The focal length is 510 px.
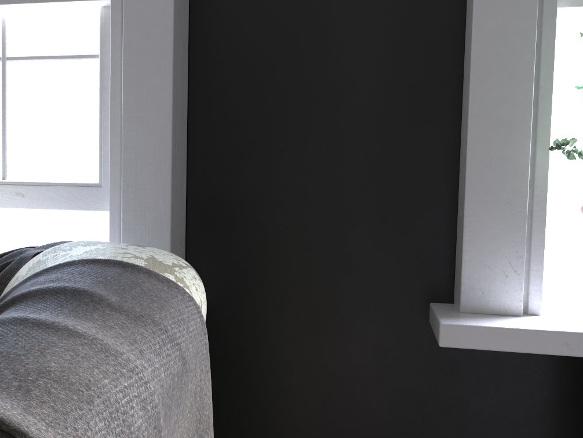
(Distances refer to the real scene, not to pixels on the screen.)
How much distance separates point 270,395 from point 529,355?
2.88 ft

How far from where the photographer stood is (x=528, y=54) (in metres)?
1.50

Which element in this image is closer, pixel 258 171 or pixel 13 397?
pixel 13 397

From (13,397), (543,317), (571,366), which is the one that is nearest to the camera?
(13,397)

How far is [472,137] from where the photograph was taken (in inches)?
60.4

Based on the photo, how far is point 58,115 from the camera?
1886mm

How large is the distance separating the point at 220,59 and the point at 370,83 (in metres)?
0.53

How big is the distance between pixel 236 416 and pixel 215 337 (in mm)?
294

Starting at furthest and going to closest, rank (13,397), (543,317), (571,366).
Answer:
(571,366), (543,317), (13,397)

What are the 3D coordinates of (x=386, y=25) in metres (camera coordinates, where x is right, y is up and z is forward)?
(0.31, 0.64, 1.70)

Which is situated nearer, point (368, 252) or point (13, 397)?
point (13, 397)

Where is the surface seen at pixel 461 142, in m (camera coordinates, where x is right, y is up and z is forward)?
(0.55, 0.25, 1.66)

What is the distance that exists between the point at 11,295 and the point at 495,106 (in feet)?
4.40

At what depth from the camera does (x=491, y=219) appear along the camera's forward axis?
1531mm

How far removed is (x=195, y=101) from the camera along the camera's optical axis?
71.8 inches

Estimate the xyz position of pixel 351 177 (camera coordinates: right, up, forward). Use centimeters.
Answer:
(20, 14, 174)

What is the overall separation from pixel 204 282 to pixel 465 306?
886 millimetres

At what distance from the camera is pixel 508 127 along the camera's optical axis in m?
1.52

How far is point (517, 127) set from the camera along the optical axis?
1511 mm

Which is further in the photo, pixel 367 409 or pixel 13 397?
pixel 367 409

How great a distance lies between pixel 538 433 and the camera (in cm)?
166

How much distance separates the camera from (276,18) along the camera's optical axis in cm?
177

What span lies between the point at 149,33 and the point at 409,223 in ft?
3.48
